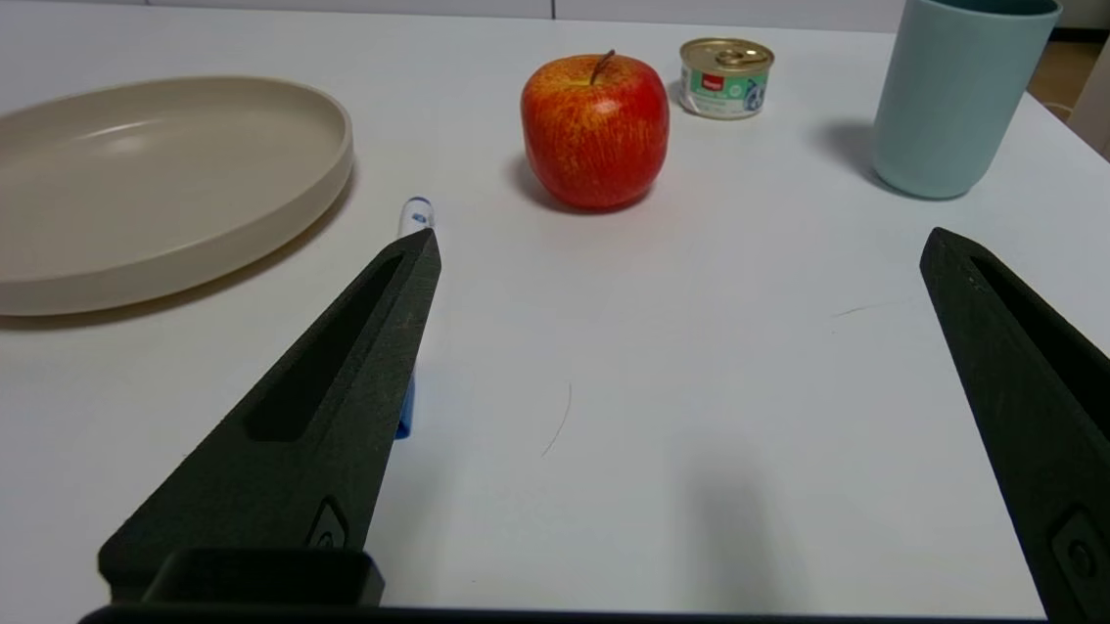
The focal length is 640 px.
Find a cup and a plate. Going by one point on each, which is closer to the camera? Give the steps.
Cup: at (977, 23), depth ≈ 29.7 cm
Plate: at (163, 177), depth ≈ 35.3 cm
Depths: 29.7 < 35.3
Closer: cup
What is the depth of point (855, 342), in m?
0.274
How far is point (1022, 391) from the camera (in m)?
0.092
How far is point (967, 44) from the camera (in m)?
0.305
